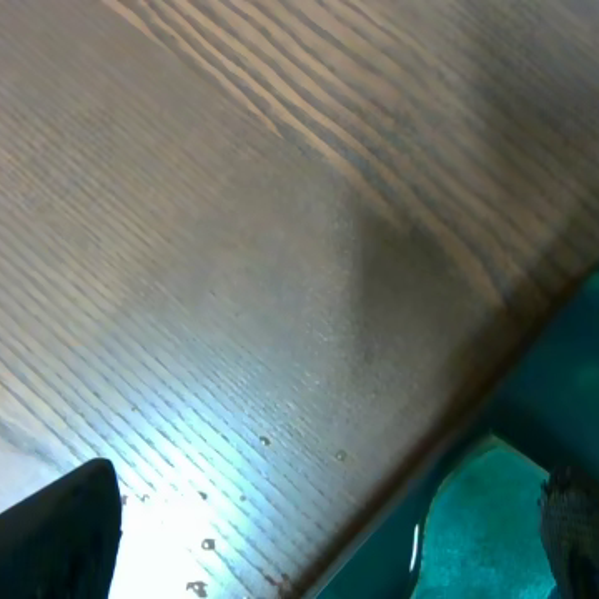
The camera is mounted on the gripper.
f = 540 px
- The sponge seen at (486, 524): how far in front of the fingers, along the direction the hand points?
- Looks like 0.087 m.
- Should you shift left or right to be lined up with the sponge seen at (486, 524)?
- Right.
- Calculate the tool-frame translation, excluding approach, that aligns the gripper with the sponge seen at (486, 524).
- You'd move 0.064 m right and 0.107 m down.
